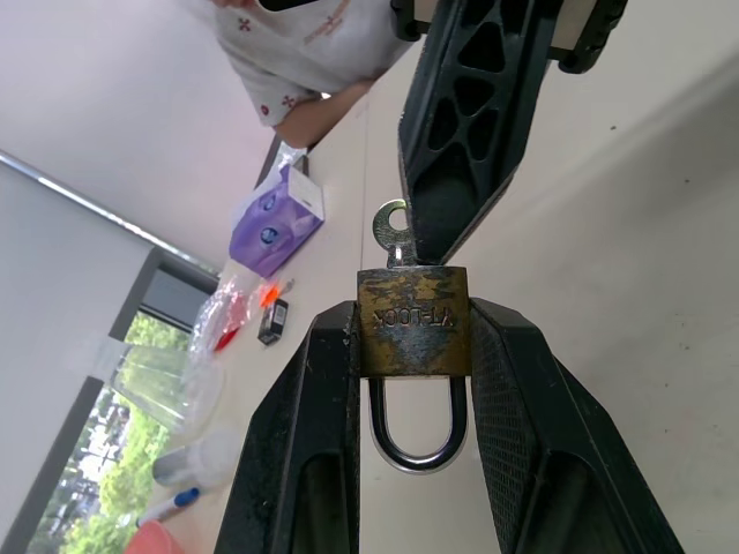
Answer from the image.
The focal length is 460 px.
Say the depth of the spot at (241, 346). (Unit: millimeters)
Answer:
563
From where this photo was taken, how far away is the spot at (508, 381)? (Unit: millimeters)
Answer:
68
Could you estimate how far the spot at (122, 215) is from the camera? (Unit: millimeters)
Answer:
982
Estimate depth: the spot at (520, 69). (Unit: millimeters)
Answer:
96
